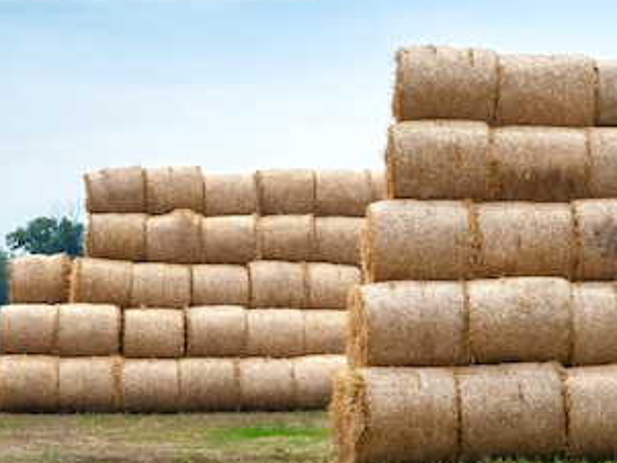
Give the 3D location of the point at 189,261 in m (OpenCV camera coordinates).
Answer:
(-2.48, 0.63, 32.58)

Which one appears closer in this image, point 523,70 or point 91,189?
point 523,70

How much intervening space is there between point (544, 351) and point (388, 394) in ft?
6.58

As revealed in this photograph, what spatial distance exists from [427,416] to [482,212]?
2.83 meters

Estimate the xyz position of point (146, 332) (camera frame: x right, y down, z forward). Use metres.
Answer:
(-3.15, 1.99, 30.41)

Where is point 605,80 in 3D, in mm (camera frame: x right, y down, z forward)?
(3828, -1949, 19741)

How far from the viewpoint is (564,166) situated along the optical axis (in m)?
19.2

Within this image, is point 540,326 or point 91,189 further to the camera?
point 91,189

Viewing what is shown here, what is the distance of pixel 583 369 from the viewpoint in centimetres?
1802

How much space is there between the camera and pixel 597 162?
19.2 m

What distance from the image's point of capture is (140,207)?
3316 cm

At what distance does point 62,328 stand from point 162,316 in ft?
6.39

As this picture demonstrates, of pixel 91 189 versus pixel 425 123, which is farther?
pixel 91 189

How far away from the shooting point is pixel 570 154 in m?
19.2

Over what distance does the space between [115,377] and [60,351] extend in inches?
54.3

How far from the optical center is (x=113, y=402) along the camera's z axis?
29726mm

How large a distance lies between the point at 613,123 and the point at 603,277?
2.24m

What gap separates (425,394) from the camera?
57.6 ft

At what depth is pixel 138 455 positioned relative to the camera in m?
19.9

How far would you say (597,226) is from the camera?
1866cm

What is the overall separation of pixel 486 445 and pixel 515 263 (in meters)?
2.39
